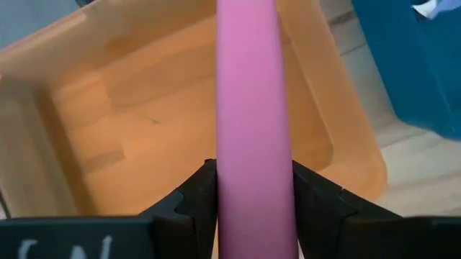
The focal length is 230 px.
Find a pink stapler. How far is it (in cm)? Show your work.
Location: (251, 108)
Endpoints: (216, 130), (288, 128)
Size in the image = sqrt((288 - 216)**2 + (130 - 128)**2) = 72 px
Real size ~ 2.9 cm
Distance = focal length * real size / size in the image = 230 * 2.9 / 72 = 9.3 cm
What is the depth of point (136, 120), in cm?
22.3
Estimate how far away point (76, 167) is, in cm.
23.0
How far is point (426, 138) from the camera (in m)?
0.19
